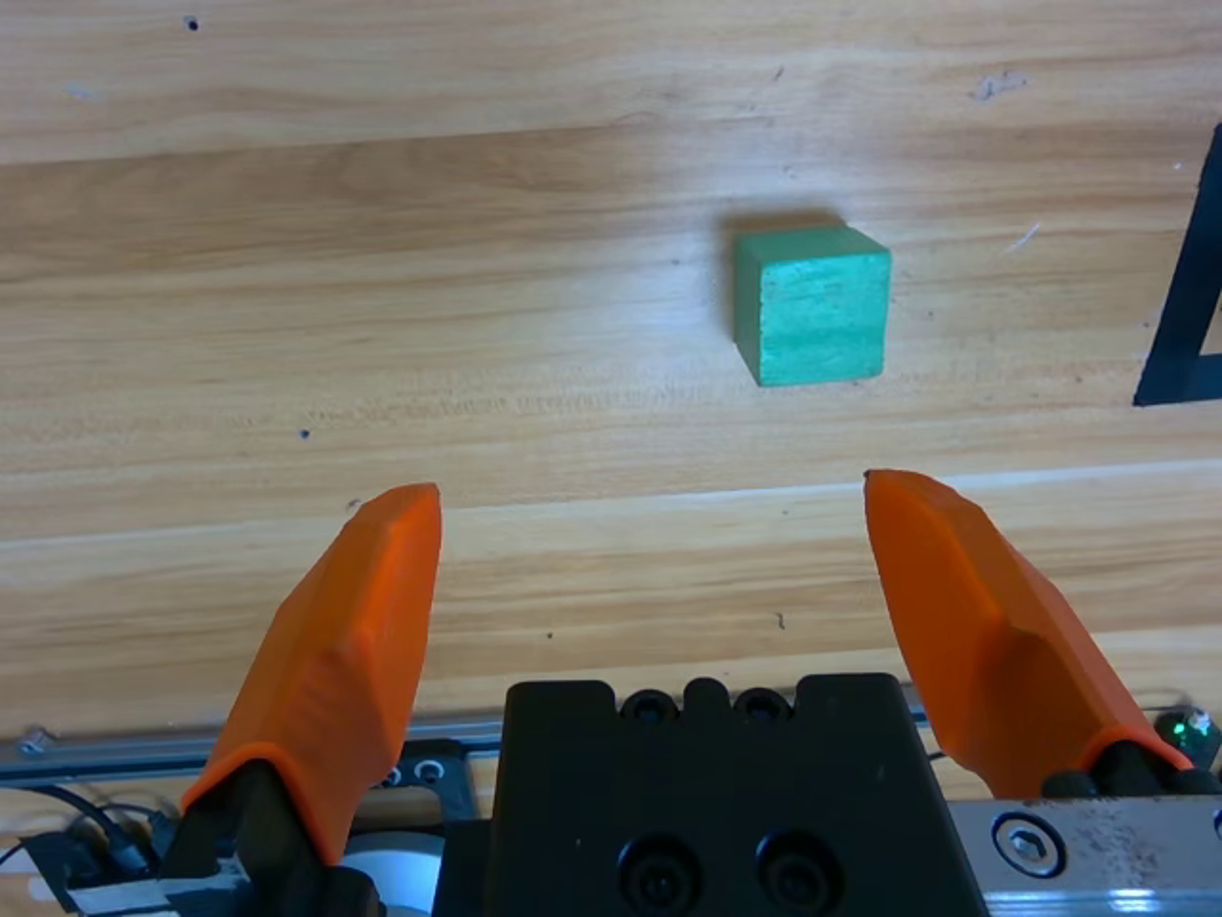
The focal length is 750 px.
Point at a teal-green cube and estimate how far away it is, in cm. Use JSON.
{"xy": [812, 287], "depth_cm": 22.7}
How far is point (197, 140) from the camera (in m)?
0.24
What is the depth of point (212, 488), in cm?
29.7
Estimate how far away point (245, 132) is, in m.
0.24
